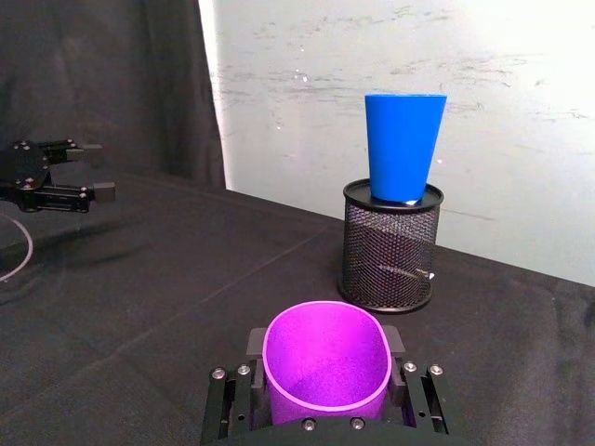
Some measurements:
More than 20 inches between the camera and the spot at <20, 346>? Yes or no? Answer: no
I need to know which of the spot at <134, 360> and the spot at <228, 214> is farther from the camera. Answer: Looks like the spot at <228, 214>.
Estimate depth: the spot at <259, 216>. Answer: The spot at <259, 216> sits about 21.2 inches away.
